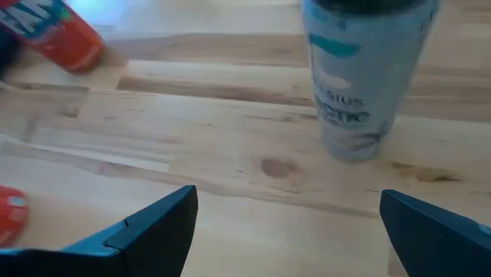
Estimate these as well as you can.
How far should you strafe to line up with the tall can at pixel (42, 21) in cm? 25.2 cm left to line up with the tall can at pixel (42, 21).
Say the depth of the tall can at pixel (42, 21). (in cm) Estimated at 28.5 cm.
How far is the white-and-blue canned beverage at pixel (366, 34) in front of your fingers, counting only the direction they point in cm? 2.2 cm or so.
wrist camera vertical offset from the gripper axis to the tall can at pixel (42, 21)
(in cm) Estimate: 8.4 cm up.
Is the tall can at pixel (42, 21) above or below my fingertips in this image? In the image, the tall can at pixel (42, 21) is above the fingertips.
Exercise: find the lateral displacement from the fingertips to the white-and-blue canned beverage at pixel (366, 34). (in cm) About 2.8 cm right, I think.
